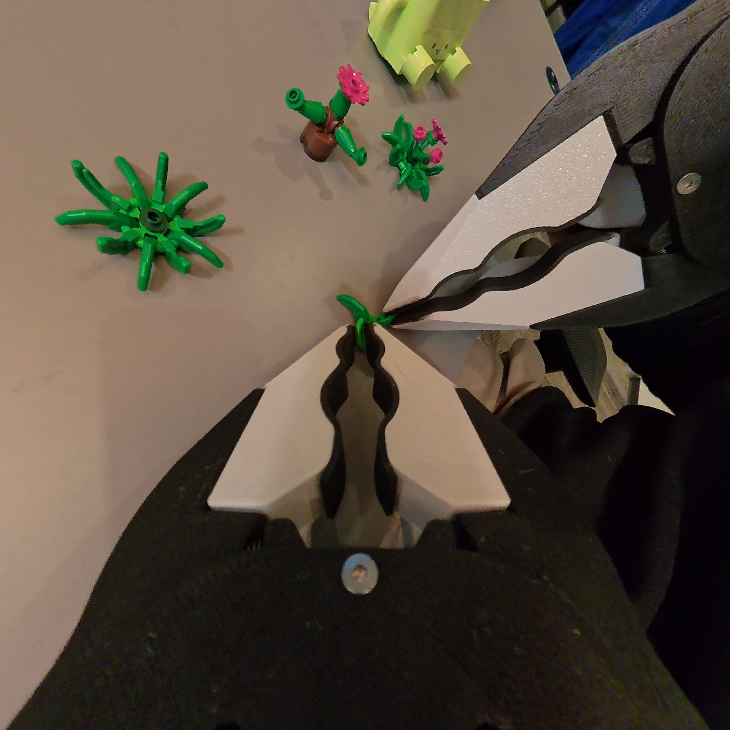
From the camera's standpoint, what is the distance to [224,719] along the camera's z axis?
37 mm

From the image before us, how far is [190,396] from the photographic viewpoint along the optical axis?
110 mm

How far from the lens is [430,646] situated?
0.043 m

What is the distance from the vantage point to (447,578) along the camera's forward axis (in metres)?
0.050

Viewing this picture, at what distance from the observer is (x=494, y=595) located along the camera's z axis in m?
0.048

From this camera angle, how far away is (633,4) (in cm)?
115.0

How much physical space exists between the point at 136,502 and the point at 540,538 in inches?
4.47

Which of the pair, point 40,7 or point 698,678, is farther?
point 698,678

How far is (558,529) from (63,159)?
17.0 cm

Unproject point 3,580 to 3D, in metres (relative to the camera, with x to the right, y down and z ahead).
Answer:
(-0.094, 0.056, 0.080)

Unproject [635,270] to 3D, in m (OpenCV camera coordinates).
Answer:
(0.101, -0.035, 0.114)

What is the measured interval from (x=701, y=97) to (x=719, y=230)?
4.0 cm

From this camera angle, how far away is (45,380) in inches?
3.51

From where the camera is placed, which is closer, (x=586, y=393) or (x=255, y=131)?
(x=255, y=131)

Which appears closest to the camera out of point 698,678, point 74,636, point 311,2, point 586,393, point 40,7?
point 74,636

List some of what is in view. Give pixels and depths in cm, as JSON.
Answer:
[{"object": "built green spiky plant", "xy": [144, 223], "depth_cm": 10.2}, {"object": "pink flower", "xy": [353, 85], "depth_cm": 12.7}]

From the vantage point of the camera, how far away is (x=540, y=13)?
376 millimetres

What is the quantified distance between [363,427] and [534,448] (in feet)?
0.466
